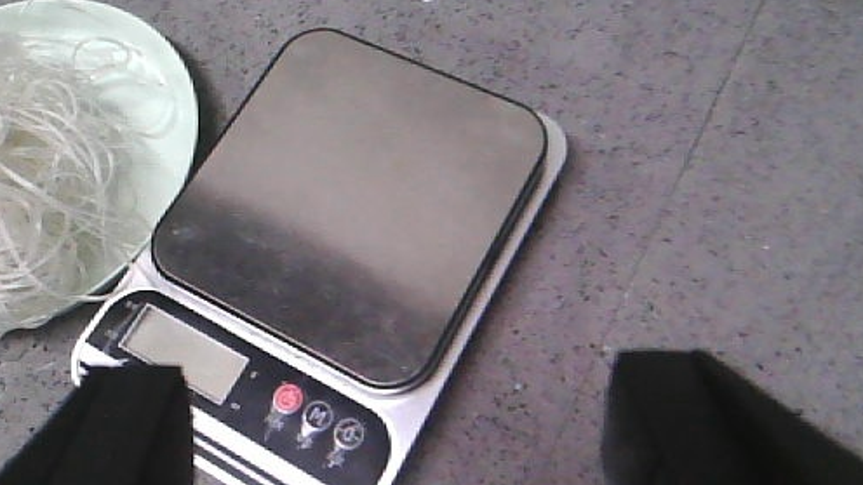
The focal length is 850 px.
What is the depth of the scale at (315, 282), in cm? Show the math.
Real size ≈ 19.7 cm
Edges: (204, 470), (420, 65)
Size in pixels = √((420 - 204)² + (470 - 65)²) = 459 px
Distance = focal length · real size / size in pixels = 850 · 19.7 / 459 = 36.5 cm
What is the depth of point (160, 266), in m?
0.363
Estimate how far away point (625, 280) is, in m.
0.376
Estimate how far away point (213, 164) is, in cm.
38.3
